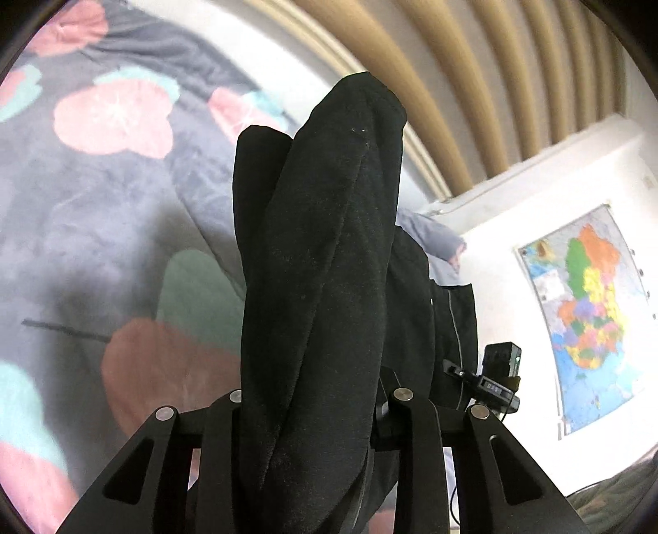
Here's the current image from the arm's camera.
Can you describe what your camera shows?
Your gripper jaws are around a bunched-up piece of black fabric above grey bedding with pink and teal flowers, with a slatted headboard and a colourful map on a white wall behind.
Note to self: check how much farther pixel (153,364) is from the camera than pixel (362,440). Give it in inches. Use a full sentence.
Along the optical axis, pixel (153,364) is offset behind pixel (362,440) by 5.9 inches.
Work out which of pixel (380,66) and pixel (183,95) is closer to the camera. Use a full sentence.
Of pixel (380,66) and pixel (183,95), the one in front from the camera's view is pixel (183,95).
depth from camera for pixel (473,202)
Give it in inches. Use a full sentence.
The camera is separated from pixel (473,202) by 37.1 inches.
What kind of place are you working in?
You're in what looks like a bedroom, over a bed with grey floral bedding.
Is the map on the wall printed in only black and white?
No, it's multicoloured.
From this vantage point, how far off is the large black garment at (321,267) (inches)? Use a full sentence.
From the lens, the large black garment at (321,267) is about 3.3 inches away.
